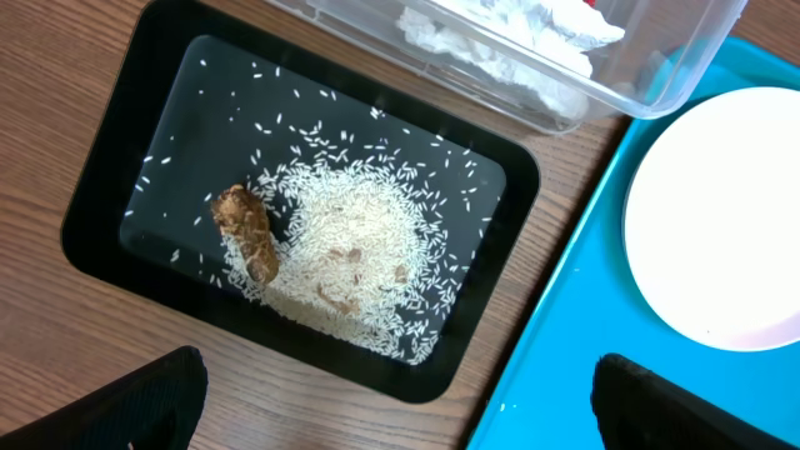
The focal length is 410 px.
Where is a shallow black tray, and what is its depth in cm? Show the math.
Location: (101, 250)
Endpoints: (103, 121), (495, 282)
Apparent span = sqrt((495 - 103)**2 + (282 - 121)**2) = 424 px
Actual span ~ 27.4 cm
Distance from the camera = focal length * actual span / apparent span = 410 * 27.4 / 424 = 26.5 cm
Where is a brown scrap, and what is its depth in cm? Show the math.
Location: (238, 210)
Endpoints: (225, 190), (275, 277)
Apparent span = sqrt((275 - 225)**2 + (277 - 190)**2) = 100 px
Actual span ~ 6.7 cm
Distance from the camera = focal length * actual span / apparent span = 410 * 6.7 / 100 = 27.5 cm
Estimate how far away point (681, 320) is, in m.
0.29
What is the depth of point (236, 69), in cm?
28.3
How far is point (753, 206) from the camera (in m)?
0.30
